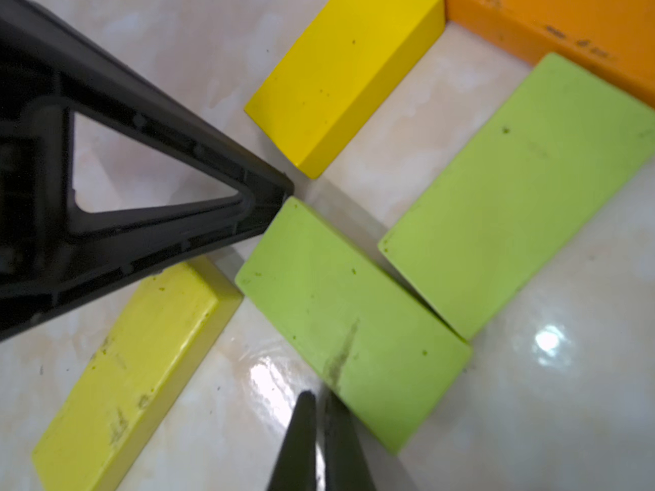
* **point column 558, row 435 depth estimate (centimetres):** 8
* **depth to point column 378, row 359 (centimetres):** 8
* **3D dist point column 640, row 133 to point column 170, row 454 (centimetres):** 16
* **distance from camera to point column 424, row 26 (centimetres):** 9
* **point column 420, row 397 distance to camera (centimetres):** 8
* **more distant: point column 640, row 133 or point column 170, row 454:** point column 170, row 454
